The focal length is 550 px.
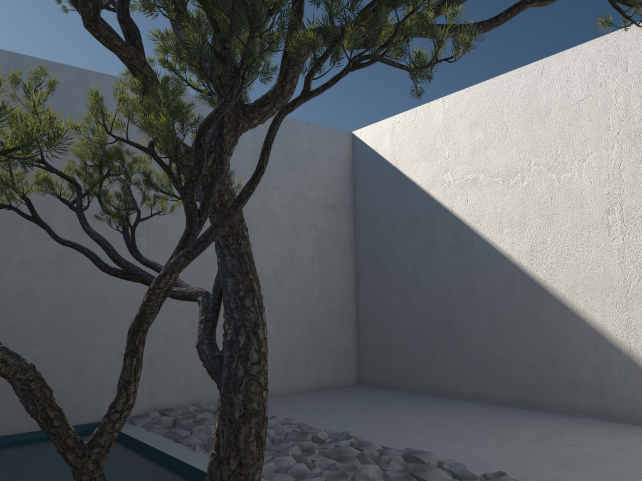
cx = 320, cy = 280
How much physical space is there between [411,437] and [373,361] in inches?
88.4

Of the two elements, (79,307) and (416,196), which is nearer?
(79,307)

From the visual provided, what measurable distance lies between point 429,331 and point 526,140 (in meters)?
1.88

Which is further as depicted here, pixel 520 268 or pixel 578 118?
pixel 520 268

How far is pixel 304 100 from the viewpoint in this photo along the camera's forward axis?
46.2 inches

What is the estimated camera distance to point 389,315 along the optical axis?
5.63 meters

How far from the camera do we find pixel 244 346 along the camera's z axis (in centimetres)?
170

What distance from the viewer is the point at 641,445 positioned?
3.24 m

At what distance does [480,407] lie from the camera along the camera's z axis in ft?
14.8

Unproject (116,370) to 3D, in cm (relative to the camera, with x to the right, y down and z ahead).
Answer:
(-162, 71, 438)

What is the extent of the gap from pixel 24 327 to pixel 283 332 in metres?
2.27

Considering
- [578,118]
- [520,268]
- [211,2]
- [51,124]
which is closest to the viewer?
[51,124]

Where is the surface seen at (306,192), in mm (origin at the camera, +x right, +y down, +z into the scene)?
(-144, -900, 5661)

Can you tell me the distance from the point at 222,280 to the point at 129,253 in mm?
2951

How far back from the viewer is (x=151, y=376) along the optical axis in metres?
4.56

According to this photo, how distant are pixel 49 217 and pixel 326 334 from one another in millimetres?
2813

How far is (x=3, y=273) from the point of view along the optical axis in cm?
392

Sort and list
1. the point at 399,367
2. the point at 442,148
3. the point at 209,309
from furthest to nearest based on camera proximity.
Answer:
the point at 399,367 > the point at 442,148 > the point at 209,309

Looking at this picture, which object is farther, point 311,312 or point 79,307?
point 311,312

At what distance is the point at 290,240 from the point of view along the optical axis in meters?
5.50

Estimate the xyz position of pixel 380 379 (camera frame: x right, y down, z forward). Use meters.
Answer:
(0.62, 1.02, 5.70)

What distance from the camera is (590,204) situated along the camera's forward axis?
4052 millimetres

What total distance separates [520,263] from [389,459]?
2237 mm
